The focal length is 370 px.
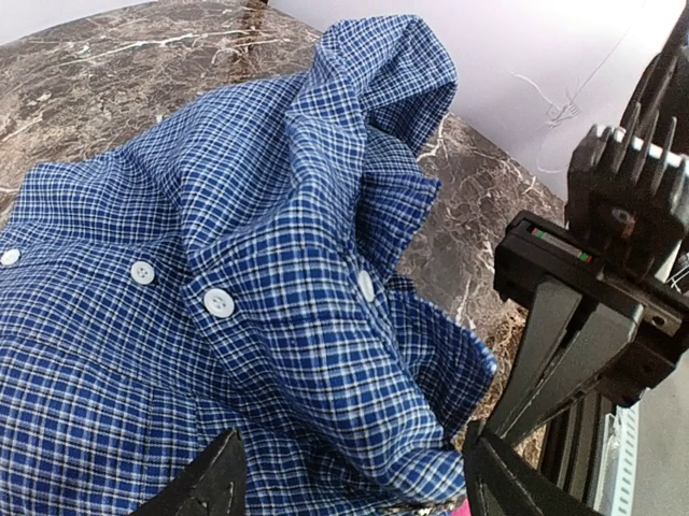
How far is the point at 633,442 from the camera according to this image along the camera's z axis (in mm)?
272

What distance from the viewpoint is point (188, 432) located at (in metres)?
0.117

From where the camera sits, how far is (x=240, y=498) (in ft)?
0.282

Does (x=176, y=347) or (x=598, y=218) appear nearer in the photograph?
(x=598, y=218)

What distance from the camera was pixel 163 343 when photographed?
0.143 metres

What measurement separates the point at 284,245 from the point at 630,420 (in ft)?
1.373

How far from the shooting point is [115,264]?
0.153m

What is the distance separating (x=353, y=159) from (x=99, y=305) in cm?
13.1

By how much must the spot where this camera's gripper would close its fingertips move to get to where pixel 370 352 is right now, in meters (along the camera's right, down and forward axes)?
(0.008, -0.023, 0.023)

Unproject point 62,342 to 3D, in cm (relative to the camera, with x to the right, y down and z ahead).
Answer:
(-10.5, 3.3, 11.1)

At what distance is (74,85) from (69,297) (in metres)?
0.275

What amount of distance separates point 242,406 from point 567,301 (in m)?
0.134

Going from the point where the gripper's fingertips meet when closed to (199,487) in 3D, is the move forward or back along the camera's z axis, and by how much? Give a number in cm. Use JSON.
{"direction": "back", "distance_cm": 2.5}

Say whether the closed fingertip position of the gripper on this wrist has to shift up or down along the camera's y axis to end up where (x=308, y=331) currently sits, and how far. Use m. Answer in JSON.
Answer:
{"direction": "up", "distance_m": 0.030}

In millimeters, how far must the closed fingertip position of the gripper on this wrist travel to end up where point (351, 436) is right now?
20

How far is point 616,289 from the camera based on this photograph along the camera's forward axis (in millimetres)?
115

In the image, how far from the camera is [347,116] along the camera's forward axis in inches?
6.58

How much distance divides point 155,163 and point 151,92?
0.558 ft

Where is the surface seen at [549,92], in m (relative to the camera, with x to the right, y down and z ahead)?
(0.334, -0.259, 0.482)

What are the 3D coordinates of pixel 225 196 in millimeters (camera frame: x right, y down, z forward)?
(-50, -27, 157)

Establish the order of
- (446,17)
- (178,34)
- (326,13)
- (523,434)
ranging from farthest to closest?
(326,13), (446,17), (178,34), (523,434)

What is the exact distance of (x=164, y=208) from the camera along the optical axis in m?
0.189

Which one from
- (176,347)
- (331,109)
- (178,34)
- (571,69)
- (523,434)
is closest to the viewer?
(523,434)

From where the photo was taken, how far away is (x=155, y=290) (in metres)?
0.154

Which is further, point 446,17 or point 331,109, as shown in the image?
point 446,17

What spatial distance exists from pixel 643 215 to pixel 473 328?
0.735 feet
